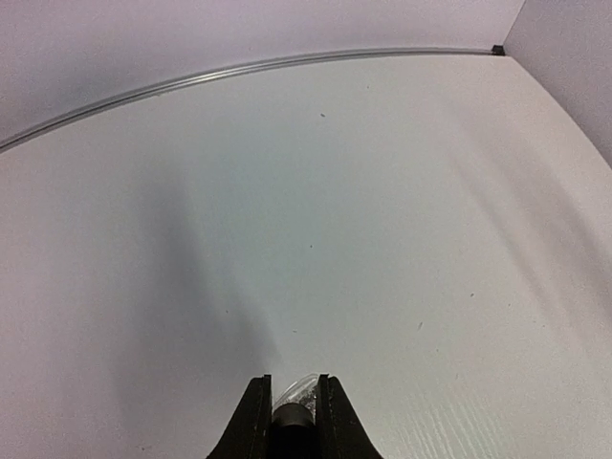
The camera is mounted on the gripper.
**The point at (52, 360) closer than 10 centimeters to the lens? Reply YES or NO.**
NO

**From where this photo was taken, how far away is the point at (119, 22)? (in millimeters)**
Around 279 millimeters

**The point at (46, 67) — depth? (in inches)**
Around 11 inches

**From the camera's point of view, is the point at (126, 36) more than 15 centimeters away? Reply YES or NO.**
YES

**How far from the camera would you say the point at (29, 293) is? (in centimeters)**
Around 21 centimeters

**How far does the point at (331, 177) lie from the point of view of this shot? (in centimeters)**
Around 29 centimeters

